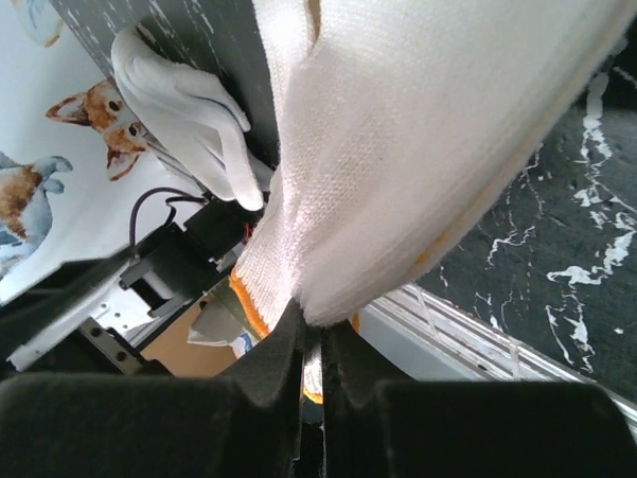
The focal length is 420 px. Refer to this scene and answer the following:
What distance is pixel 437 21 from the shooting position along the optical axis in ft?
0.346

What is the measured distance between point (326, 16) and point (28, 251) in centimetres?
73.2

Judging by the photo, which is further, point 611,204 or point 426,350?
point 426,350

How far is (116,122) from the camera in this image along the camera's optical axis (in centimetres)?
70.3

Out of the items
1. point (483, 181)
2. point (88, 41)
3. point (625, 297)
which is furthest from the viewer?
point (88, 41)

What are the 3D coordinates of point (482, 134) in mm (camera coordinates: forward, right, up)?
(92, 37, 23)

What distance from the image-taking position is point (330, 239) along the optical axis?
125 mm

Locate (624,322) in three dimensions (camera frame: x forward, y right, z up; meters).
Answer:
(0.157, 0.119, -0.033)

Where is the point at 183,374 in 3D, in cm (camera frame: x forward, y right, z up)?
(93.4, -30.5, -30.7)

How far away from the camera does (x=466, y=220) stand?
103mm

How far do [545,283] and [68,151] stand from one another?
2.371ft

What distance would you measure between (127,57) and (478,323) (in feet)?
1.045

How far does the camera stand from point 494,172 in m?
0.095

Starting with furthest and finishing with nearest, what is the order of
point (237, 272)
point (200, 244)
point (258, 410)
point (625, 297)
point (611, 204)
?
point (200, 244) > point (237, 272) > point (625, 297) > point (611, 204) > point (258, 410)

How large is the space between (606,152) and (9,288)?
82.7 centimetres

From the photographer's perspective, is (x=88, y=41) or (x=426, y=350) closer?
(x=426, y=350)

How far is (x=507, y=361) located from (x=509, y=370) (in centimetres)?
1.2

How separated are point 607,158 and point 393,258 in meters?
0.071

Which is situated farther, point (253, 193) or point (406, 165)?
point (253, 193)

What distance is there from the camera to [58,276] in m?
0.224

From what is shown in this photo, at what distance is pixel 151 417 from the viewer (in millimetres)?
31

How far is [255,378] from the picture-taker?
0.074 m

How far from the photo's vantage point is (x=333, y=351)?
0.091 meters
